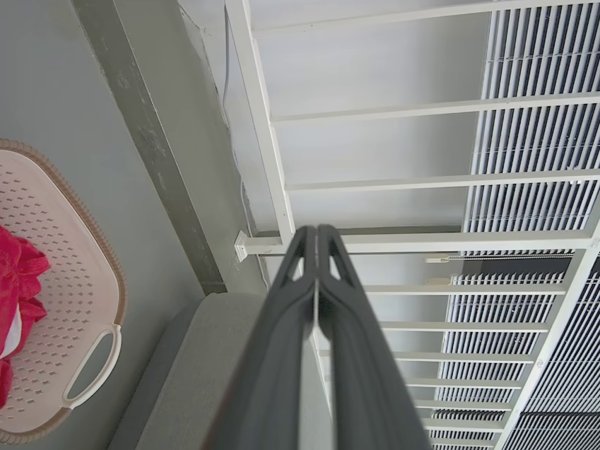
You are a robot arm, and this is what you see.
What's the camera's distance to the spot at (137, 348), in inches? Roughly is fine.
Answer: About 27 in
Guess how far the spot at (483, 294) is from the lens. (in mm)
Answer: About 1078 mm
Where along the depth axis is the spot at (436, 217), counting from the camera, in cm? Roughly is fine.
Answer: About 104 cm
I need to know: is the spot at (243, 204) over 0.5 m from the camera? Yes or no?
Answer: Yes
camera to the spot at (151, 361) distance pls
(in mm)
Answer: About 675 mm
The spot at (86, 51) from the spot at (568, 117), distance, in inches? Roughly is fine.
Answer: About 37 in
